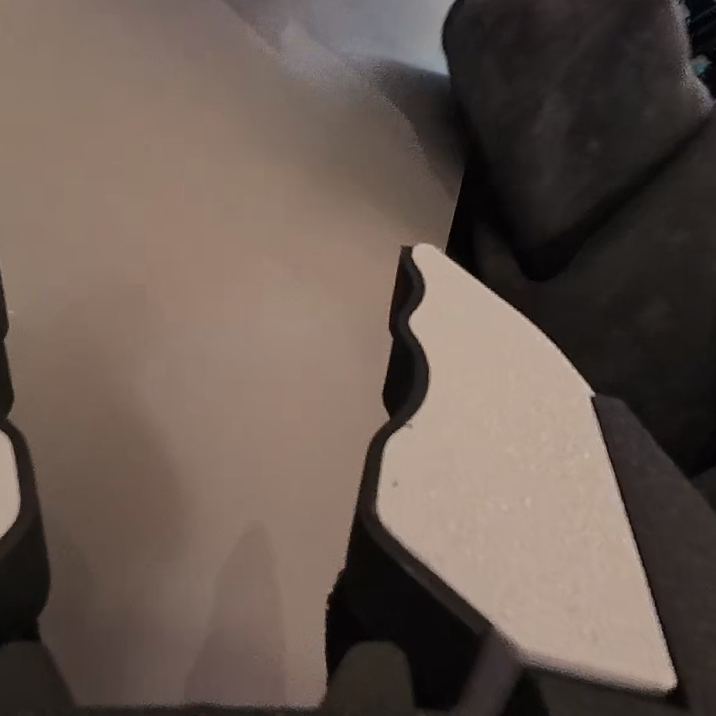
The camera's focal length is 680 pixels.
1. For this image, determine the depth of the spot at pixel 192,51. Reply in plain English.
From where the picture was taken, the spot at pixel 192,51 is about 10.3 inches away.
2. For this image, determine the depth of the spot at pixel 514,274. Reply in plain English.
From where the picture was taken, the spot at pixel 514,274 is about 15.0 inches away.
3. For this image, determine the depth of the spot at pixel 323,50. Reply in plain English.
From where the picture was taken, the spot at pixel 323,50 is about 13.4 inches away.
